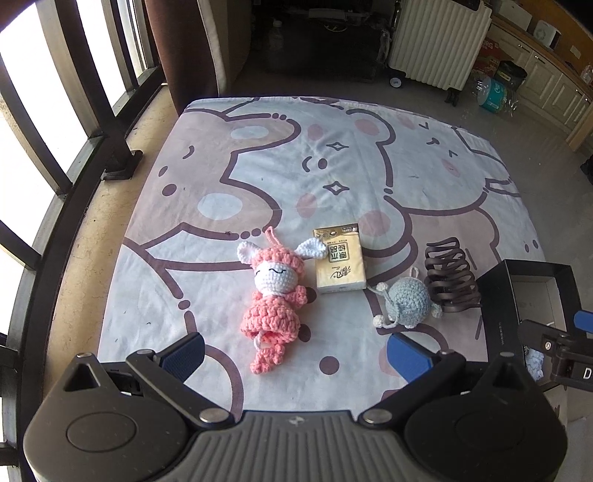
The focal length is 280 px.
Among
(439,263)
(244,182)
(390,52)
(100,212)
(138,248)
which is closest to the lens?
(439,263)

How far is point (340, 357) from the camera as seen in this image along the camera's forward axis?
11.37 inches

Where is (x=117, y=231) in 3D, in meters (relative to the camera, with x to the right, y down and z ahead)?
(-0.313, -0.068, 0.411)

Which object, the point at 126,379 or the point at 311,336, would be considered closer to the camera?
the point at 126,379

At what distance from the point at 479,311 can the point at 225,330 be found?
1.093 ft

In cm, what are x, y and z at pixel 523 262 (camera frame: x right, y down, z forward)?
(31.4, -1.1, 28.3)

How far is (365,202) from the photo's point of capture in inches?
14.92

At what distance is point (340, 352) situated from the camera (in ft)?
0.956

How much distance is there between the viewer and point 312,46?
73.4cm

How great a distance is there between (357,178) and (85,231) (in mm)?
494

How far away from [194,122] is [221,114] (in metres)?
0.057

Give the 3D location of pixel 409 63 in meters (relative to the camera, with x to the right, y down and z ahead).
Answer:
(0.455, -0.820, 0.800)

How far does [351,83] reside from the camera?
0.867 meters

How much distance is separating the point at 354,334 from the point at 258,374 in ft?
0.375

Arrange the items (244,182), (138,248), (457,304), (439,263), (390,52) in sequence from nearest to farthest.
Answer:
1. (457,304)
2. (439,263)
3. (138,248)
4. (244,182)
5. (390,52)

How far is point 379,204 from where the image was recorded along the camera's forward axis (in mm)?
380

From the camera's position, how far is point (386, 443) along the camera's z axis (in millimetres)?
50

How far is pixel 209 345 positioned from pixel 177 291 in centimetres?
8.0

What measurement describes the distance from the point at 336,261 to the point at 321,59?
0.893 metres

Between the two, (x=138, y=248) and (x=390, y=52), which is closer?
(x=138, y=248)

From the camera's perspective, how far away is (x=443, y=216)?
15.04 inches

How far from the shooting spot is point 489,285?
1.005 feet
